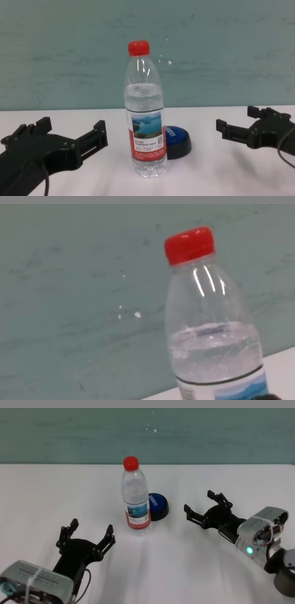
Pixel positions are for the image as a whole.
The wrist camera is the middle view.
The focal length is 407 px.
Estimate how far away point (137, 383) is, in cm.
60.1
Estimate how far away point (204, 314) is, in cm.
28.0
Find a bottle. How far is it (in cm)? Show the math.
Location: (214, 351)
Edge pixels: (169, 354), (258, 336)
Size in the image = sqrt((258 - 169)^2 + (354 - 336)^2) = 91 px
Actual size ≈ 6.2 cm
Depth = focal length * actual size / size in the image = 407 * 6.2 / 91 = 27.7 cm
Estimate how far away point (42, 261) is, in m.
0.536
